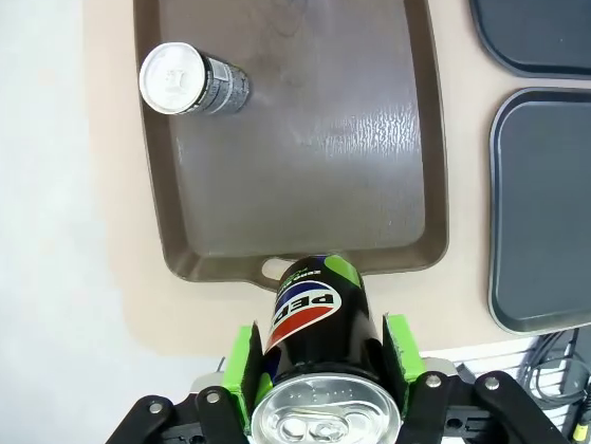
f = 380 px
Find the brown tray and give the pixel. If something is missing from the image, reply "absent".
302,179

